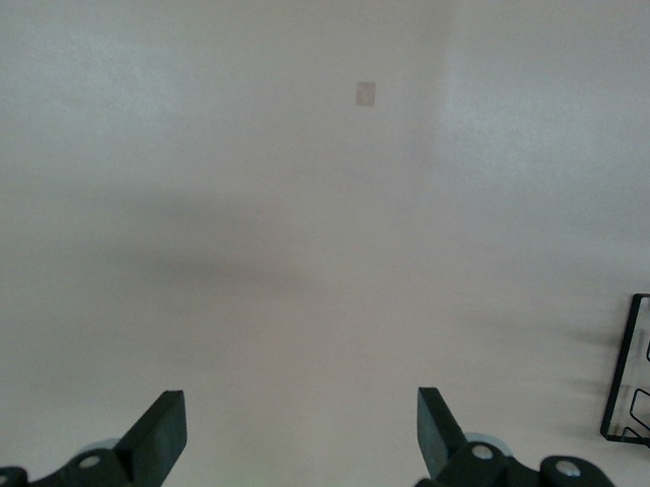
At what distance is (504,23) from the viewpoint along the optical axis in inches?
18.45

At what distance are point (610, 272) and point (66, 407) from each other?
836mm

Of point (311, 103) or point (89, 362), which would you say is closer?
point (311, 103)

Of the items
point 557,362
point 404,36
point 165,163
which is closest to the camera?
point 404,36

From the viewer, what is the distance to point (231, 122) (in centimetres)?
51.0

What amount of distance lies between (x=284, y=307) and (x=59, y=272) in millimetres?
334

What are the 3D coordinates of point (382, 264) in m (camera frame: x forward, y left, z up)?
(0.543, -0.075, -0.023)

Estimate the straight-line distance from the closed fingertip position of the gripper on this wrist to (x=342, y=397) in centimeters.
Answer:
45.9

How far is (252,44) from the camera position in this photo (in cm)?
48.8

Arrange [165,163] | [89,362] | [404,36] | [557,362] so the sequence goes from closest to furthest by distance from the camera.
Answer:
[404,36] < [165,163] < [557,362] < [89,362]

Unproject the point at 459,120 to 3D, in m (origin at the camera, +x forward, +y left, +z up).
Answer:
(0.496, -0.166, 0.162)

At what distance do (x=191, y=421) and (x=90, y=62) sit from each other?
53.3 centimetres

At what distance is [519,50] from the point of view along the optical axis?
1.556ft

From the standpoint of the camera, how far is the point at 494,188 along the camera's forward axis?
20.20 inches

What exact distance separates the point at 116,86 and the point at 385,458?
2.165ft

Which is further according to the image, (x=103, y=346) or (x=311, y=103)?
(x=103, y=346)

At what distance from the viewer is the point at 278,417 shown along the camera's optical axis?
1.987 ft

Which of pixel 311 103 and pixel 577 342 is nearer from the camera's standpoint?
pixel 311 103

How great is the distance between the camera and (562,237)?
52.3 cm

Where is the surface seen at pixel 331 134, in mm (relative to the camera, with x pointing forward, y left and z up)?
(508, -4, 147)

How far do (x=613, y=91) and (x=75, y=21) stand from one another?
676 millimetres

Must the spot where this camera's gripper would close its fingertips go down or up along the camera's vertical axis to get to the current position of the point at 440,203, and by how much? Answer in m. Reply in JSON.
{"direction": "up", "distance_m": 0.121}

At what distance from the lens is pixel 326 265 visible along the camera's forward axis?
547 mm

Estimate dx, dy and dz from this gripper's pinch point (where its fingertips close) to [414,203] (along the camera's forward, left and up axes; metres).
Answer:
(0.358, -0.125, 0.121)

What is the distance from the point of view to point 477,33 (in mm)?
472

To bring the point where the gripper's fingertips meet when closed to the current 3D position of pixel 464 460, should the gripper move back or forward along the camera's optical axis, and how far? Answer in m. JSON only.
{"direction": "back", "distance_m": 0.063}

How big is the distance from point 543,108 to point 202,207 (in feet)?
1.509
